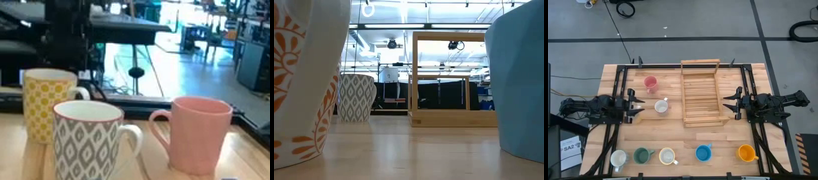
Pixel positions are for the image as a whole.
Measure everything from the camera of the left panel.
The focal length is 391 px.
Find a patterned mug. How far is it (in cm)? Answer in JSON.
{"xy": [86, 146], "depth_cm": 44.4}
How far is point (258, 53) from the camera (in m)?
4.667
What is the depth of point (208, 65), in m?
5.277
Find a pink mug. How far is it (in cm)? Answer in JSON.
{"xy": [198, 133], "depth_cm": 55.6}
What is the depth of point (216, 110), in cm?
61.9
